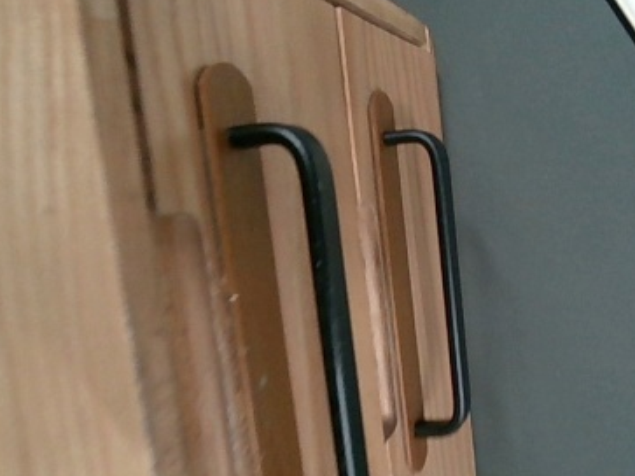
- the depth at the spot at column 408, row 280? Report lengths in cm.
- I'd say 37.2 cm.
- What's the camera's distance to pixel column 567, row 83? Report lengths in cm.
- Roughly 43.6 cm from the viewpoint.
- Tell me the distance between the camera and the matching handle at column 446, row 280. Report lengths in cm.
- It's roughly 36.1 cm from the lens.
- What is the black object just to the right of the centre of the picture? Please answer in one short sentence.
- It is a black bar handle.
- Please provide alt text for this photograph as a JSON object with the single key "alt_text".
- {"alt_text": "A tilted close-up of wooden furniture fronts with two black bar handles mounted on brown backing strips, beside a plain grey surface."}
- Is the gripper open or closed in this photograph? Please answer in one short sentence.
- This cannot be determined, as no gripper fingers are clearly visible.
